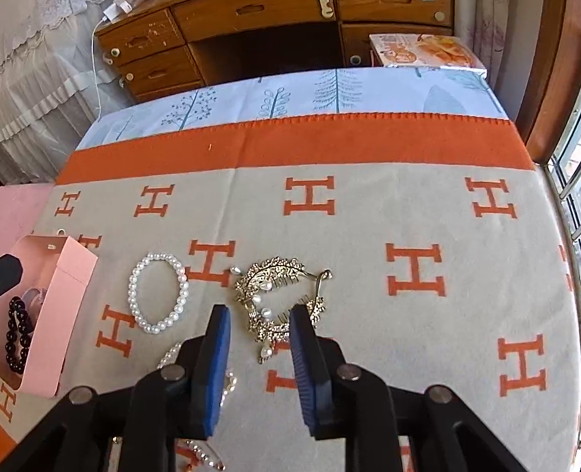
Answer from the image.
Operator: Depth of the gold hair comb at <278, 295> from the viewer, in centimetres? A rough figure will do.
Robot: 24 centimetres
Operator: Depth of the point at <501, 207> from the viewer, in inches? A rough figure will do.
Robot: 9 inches
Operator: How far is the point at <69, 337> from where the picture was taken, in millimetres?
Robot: 247 millimetres
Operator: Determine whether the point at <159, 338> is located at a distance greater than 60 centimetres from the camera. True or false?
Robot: False
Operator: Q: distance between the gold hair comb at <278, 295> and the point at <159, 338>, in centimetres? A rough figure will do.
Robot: 11 centimetres
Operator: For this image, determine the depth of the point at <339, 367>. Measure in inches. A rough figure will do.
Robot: 3 inches
